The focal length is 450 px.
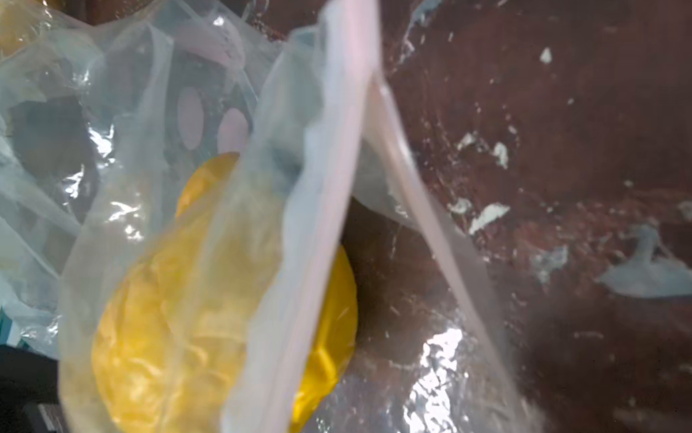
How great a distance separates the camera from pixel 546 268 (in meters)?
0.095

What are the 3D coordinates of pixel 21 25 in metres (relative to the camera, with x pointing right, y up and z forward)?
(-0.190, 0.106, 0.303)

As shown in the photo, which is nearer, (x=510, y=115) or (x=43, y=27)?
(x=510, y=115)

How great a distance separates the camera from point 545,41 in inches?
3.56

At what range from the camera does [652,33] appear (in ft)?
0.246

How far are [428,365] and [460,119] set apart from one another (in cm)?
6.3

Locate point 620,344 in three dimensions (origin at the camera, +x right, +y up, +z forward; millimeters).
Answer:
(56, -24, 84)

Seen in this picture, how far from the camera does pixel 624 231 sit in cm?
8.1

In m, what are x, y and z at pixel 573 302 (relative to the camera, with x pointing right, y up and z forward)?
(0.049, -0.017, 0.090)

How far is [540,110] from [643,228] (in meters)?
0.031

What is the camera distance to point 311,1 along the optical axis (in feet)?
0.484

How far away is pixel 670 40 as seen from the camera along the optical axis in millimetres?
73

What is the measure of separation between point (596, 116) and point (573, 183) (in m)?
0.013

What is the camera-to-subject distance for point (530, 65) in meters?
0.093

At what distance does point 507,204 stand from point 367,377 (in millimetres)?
73

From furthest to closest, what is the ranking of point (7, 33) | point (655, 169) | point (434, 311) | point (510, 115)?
point (7, 33) > point (434, 311) > point (510, 115) > point (655, 169)

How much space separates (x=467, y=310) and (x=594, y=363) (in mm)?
32

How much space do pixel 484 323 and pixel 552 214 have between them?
0.103ft

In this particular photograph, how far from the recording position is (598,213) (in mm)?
85

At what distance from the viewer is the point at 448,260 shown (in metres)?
0.113

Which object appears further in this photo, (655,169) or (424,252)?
(424,252)

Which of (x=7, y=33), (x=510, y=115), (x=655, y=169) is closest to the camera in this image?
(x=655, y=169)

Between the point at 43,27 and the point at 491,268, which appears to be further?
the point at 43,27
